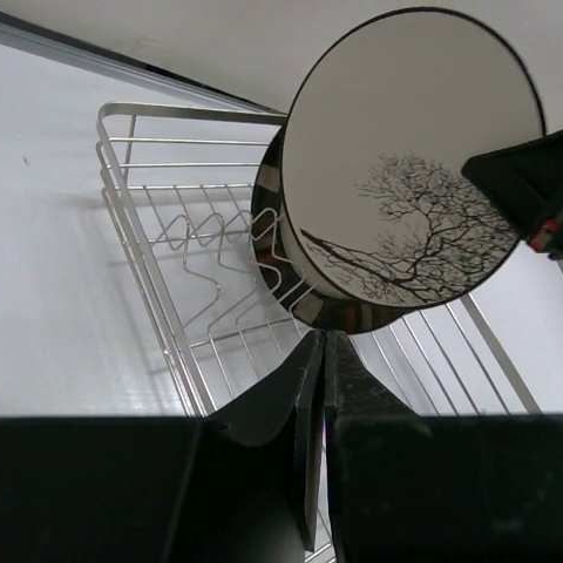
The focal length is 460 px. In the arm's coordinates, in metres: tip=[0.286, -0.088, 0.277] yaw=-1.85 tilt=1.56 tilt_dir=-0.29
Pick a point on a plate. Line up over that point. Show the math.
Plate: at (422, 90)
Spot straight below the gripper: (150, 505)
Offset right in the image ≈ 0.072 m
Offset up in the image ≈ 0.224 m
Image right, in the arm's axes = (cos(yaw), sin(yaw)) = (cos(-1.85), sin(-1.85)) = (-0.276, -0.961)
Image up, in the arm's axes = (-sin(yaw), cos(yaw)) = (0.961, -0.276)
Move = offset right × image right + offset up × image up = 0.072 × (-0.276, -0.961) + 0.224 × (0.961, -0.276) = (0.195, -0.131) m
New position = tip + move = (0.286, -0.088) + (0.195, -0.131) = (0.481, -0.219) m
Distance to move = √(0.195² + (-0.131)²) = 0.235 m
Lined up already (within 0.02 m)? 0.235 ≥ 0.02, so no
